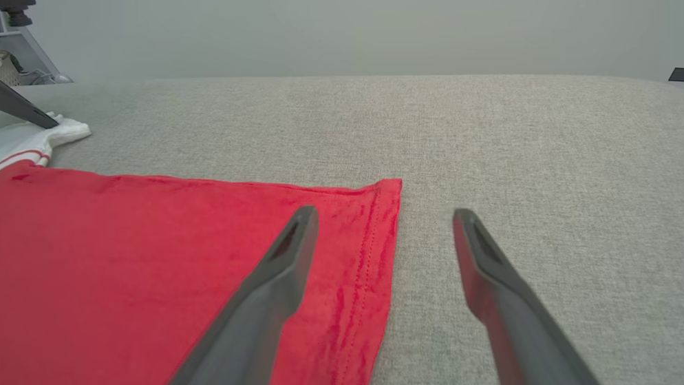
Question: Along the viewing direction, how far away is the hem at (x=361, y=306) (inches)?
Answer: About 6.5 inches.

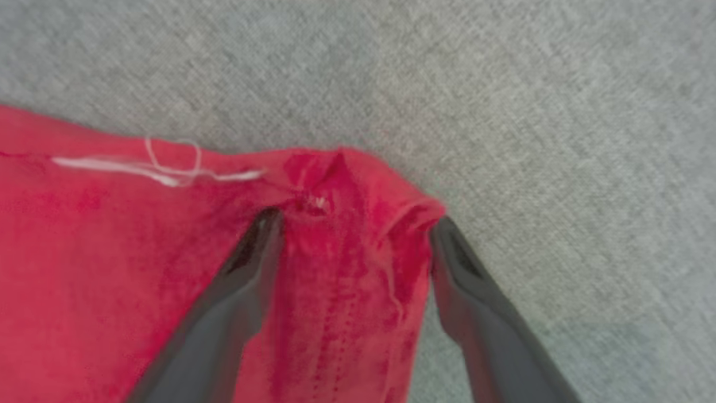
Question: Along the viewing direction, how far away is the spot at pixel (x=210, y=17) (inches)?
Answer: About 3.2 inches.

